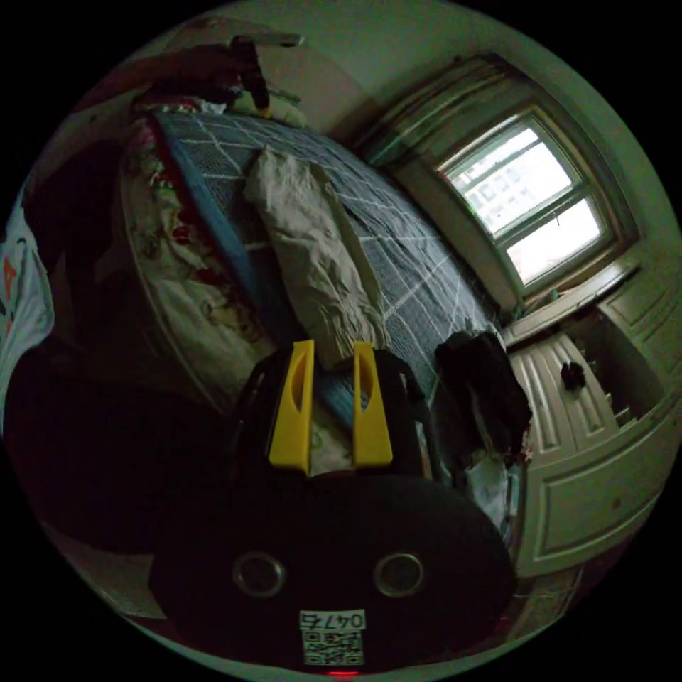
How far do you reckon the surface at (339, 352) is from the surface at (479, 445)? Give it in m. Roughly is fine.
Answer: 0.44 metres
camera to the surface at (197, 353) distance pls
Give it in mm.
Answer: The surface at (197, 353) sits about 164 millimetres away.
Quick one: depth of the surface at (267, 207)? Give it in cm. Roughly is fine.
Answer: Estimated at 24 centimetres.
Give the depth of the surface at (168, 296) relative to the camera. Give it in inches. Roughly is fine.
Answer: It's about 6 inches away.
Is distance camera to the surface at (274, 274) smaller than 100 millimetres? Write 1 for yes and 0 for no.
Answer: 0
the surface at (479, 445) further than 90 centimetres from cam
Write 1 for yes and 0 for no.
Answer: 0
